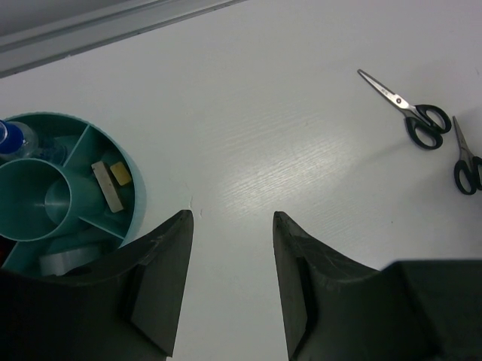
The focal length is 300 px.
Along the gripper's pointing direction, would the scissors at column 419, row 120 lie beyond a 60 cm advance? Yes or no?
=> no
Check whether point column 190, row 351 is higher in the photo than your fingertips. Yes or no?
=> no
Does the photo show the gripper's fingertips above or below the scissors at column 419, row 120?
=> below
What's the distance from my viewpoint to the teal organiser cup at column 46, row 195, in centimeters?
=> 29.3 cm
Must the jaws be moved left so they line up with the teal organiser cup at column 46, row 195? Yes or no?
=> yes
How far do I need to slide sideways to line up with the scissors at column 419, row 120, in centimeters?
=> right by 25.2 cm
